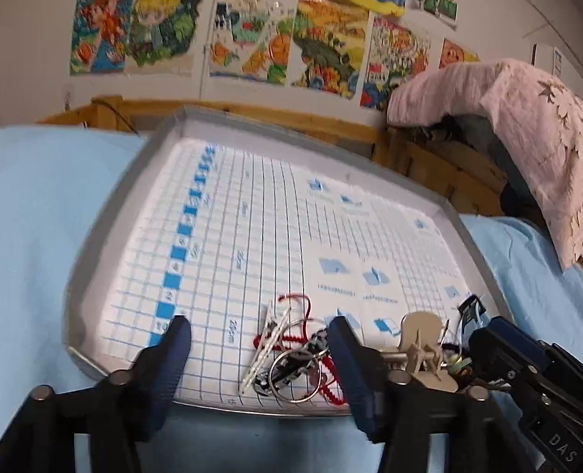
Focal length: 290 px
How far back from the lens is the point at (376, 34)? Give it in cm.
It's roughly 80.1 cm from the lens.
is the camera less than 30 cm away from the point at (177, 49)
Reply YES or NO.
NO
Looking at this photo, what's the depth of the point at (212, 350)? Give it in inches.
Somewhere near 5.3 in.
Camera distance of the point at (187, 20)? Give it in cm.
I'd say 70.0 cm.
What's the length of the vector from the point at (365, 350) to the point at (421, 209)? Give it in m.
Somewhere around 0.303 m.
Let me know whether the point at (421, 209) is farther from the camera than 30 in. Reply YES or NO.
NO
